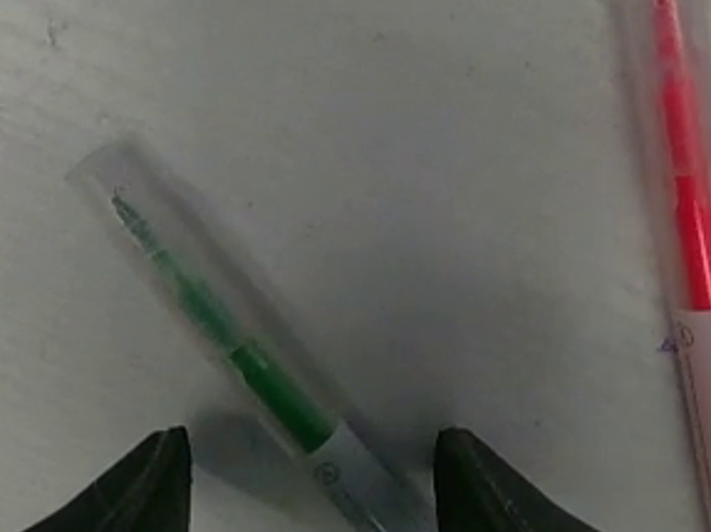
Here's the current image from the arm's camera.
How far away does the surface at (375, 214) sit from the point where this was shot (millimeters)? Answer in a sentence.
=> In this image, the depth of the surface at (375, 214) is roughly 137 mm.
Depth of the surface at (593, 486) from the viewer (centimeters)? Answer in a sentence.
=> Measured from the camera, the surface at (593, 486) is 15.3 cm away.
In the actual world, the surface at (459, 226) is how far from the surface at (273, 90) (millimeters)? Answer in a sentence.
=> The estimated distance from the surface at (273, 90) to the surface at (459, 226) is 32 mm.
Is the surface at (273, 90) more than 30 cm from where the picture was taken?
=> no
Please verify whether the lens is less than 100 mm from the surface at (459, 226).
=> no
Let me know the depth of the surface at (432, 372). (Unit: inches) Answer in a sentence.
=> The camera sees the surface at (432, 372) at a depth of 5.8 in.
